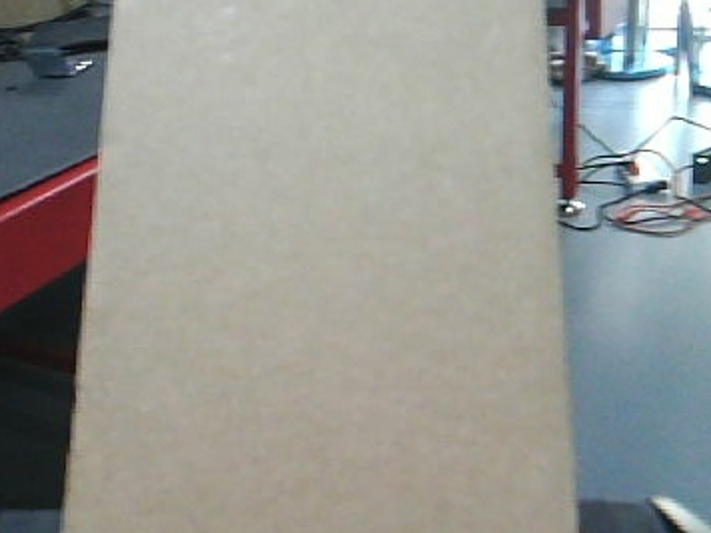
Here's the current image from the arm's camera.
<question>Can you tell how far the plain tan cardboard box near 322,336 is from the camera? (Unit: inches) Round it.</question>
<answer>3</answer>
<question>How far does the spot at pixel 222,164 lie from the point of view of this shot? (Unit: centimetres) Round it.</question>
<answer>9</answer>
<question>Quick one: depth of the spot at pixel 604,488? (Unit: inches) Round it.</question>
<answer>69</answer>
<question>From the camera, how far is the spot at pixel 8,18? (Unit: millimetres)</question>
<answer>1933</answer>
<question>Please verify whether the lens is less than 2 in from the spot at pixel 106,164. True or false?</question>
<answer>false</answer>
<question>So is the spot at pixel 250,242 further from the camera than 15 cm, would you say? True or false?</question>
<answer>false</answer>
